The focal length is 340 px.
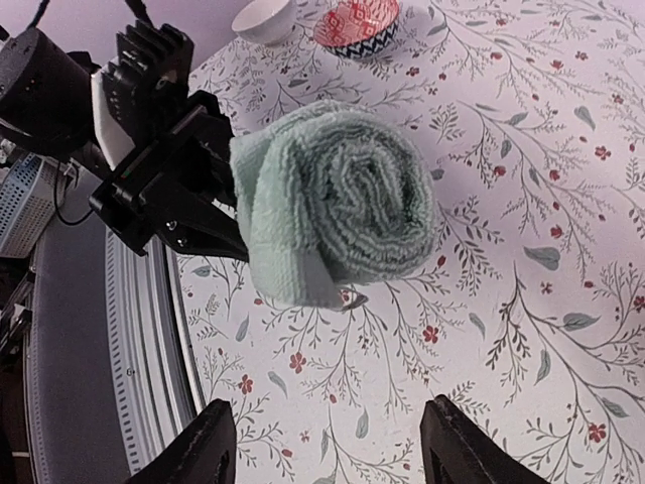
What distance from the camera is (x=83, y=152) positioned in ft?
0.628

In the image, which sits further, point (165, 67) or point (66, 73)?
point (66, 73)

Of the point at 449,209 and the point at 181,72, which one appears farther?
the point at 449,209

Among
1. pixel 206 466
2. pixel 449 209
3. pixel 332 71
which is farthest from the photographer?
pixel 332 71

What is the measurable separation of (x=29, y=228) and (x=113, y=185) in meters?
0.874

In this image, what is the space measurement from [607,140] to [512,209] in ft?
0.428

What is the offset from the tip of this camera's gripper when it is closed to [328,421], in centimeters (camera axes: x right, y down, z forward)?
(0.2, 10.4, 17.4)

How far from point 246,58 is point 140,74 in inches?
20.57

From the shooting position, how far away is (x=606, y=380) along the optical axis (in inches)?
7.22

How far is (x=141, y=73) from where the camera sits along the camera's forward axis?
10.4 cm

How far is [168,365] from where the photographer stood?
14.44 inches

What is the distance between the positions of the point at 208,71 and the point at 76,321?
1.762 ft

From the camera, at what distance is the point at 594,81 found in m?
0.265

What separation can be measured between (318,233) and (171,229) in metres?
0.133

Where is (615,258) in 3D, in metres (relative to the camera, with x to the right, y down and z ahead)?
(0.238, 0.015, 0.211)

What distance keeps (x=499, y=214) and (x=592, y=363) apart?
148mm

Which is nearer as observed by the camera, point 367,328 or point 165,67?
point 165,67

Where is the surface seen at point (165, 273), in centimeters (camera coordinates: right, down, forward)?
(-21.1, 4.5, 42.4)

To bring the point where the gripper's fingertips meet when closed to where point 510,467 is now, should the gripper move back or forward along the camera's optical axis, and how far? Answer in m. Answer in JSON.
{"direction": "back", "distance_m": 0.040}

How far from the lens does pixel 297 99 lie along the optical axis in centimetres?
43.9

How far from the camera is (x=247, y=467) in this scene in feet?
0.913

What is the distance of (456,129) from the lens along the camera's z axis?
319 millimetres

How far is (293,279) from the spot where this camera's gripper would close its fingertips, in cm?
4.4

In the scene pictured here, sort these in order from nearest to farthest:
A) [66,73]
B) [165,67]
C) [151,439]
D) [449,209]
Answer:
[165,67]
[66,73]
[449,209]
[151,439]

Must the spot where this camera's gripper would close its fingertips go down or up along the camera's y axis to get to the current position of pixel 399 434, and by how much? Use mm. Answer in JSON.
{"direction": "down", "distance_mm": 102}

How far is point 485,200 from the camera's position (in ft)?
0.922

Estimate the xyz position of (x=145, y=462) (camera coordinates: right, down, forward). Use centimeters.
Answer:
(-22.2, 27.6, 32.5)
